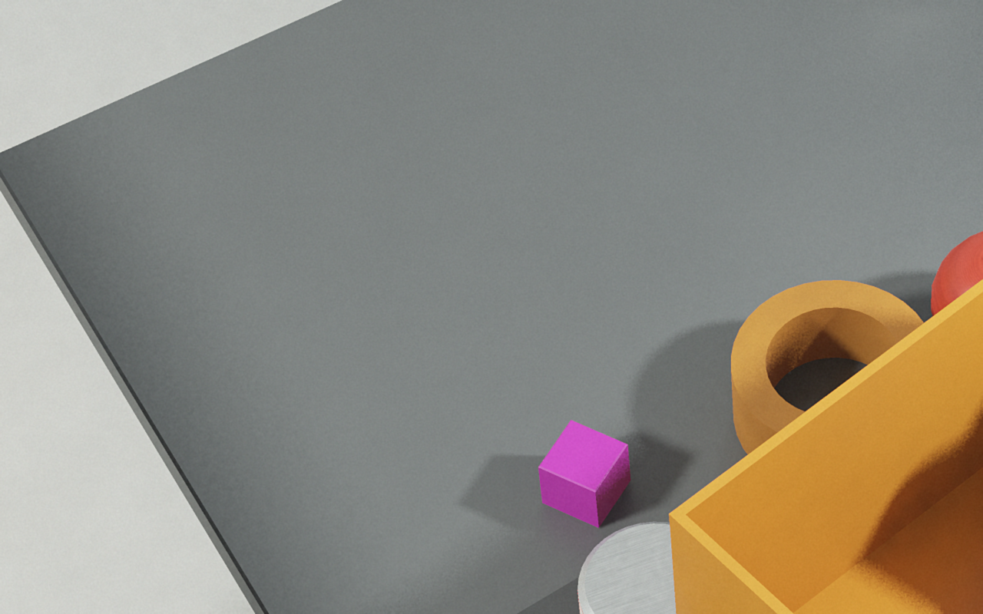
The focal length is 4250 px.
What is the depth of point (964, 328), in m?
2.262
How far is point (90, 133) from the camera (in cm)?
258.6
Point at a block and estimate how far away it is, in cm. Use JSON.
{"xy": [584, 473], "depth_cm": 236.3}
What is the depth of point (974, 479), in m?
2.380
